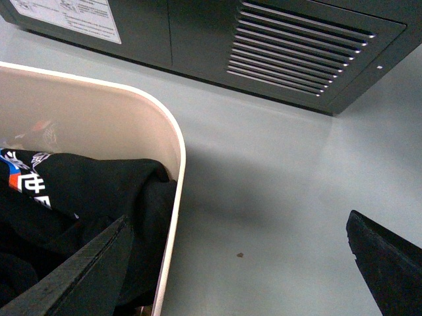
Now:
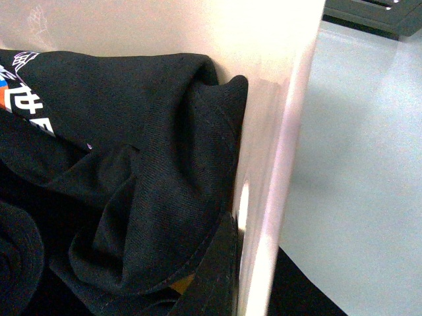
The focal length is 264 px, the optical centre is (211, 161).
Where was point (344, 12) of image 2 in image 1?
[286, 96]
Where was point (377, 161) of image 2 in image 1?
[327, 216]
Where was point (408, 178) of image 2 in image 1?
hidden
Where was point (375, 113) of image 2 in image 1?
[320, 175]
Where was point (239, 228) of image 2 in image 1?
moved
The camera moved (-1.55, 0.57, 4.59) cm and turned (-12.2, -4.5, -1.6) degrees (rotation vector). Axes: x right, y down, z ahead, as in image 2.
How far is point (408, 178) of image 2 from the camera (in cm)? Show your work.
Same point in image 1: hidden, so can't triangulate
Estimated depth ≈ 34.6 cm
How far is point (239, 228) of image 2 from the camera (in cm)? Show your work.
Same point in image 1: it moved, so can't triangulate
Estimated depth ≈ 8.7 cm
